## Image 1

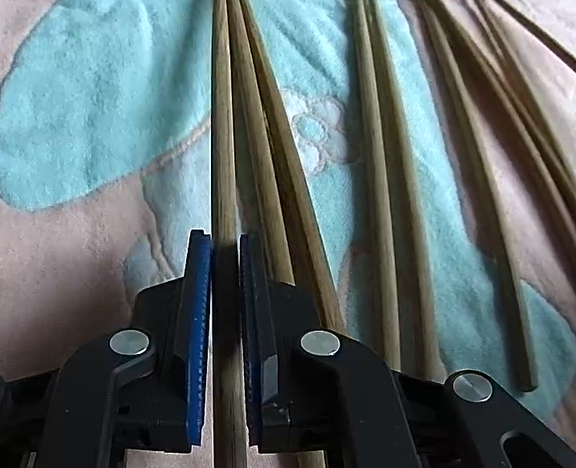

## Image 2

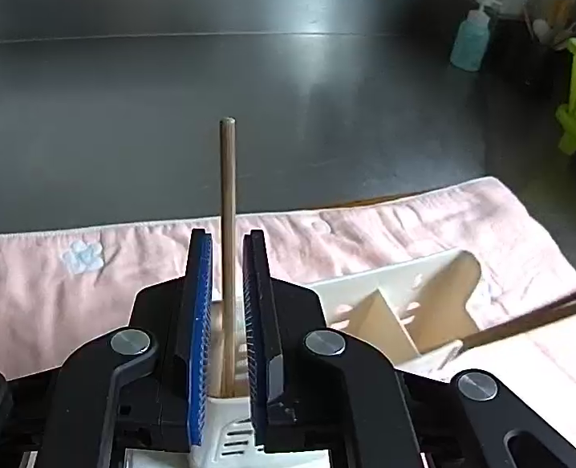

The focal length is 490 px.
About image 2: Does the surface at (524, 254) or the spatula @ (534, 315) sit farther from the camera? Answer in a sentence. Comparing the surface at (524, 254) with the spatula @ (534, 315), the object at greater depth is the surface at (524, 254).
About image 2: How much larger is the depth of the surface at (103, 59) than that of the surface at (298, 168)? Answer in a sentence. The depth gap between the surface at (298, 168) and the farther surface at (103, 59) is 138 millimeters.
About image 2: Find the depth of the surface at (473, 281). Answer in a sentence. The distance between the camera and the surface at (473, 281) comes out to 318 millimeters.
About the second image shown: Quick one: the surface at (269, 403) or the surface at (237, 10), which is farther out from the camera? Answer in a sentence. As for the surface at (237, 10) and the surface at (269, 403), the farther away is the surface at (237, 10).
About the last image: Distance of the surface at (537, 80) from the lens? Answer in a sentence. Relative to the camera, the surface at (537, 80) sits at a depth of 895 millimeters.
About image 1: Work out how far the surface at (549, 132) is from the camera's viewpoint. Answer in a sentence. The surface at (549, 132) sits 213 millimeters from the camera.
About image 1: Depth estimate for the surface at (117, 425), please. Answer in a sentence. Measured from the camera, the surface at (117, 425) is 71 millimeters away.
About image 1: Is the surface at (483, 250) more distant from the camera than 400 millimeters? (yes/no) no
